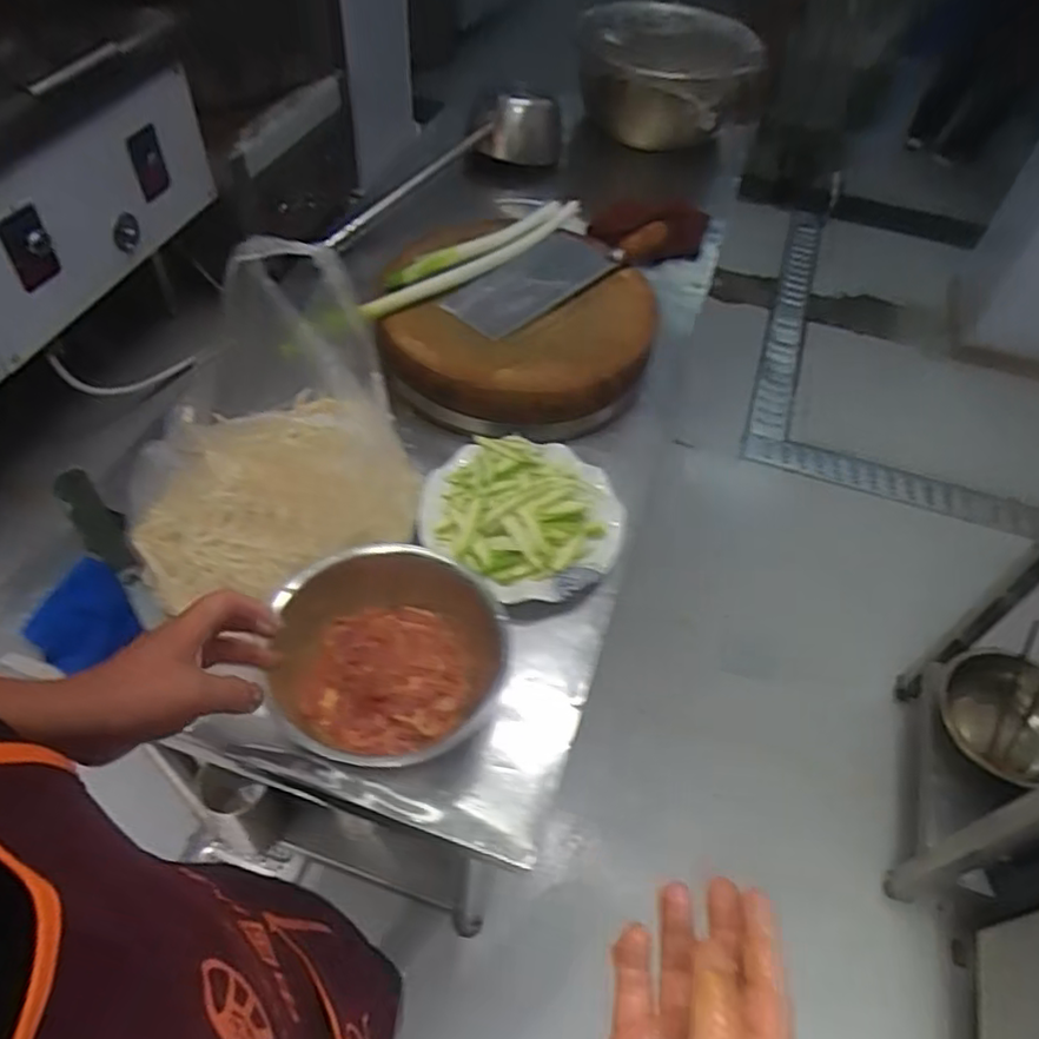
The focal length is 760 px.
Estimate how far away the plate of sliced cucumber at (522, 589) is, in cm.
84.0
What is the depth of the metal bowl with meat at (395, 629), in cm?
69.7
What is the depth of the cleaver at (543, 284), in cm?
104.5
